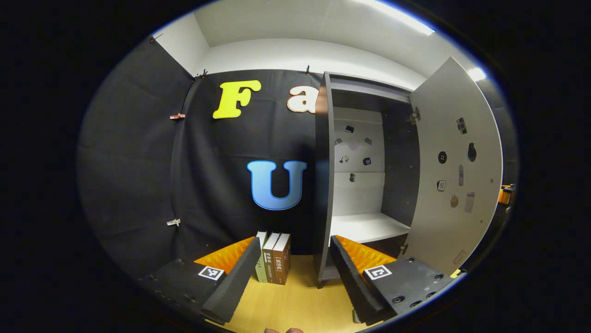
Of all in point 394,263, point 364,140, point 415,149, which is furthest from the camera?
point 364,140

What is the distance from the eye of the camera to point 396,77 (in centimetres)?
85.7

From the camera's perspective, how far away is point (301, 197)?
81.0 centimetres

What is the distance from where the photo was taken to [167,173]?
0.591 m

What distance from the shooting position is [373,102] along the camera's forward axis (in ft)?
1.749

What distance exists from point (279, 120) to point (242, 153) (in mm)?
306

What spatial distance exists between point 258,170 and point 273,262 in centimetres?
53.5

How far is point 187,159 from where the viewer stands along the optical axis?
2.282 ft

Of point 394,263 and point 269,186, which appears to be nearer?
point 394,263

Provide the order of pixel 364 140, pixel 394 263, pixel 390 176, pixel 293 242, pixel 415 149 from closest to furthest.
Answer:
pixel 394 263 → pixel 415 149 → pixel 390 176 → pixel 364 140 → pixel 293 242

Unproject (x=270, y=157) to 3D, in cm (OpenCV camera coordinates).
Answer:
(-13.3, -7.4, 80.7)

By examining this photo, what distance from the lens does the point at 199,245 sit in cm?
69.6

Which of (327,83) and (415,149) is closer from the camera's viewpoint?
(327,83)

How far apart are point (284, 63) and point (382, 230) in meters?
1.283

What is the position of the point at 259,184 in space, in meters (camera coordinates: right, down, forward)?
(-0.194, 0.100, 0.794)

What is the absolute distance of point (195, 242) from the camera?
68.2 centimetres

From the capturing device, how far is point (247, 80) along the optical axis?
781mm

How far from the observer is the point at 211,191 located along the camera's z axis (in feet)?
2.412

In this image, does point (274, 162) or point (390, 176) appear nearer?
point (390, 176)

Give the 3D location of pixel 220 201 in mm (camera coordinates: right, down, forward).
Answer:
(-424, 214, 748)

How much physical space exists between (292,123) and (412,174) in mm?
690

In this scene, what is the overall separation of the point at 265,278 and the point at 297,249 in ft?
1.211

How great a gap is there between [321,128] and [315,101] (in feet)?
1.493
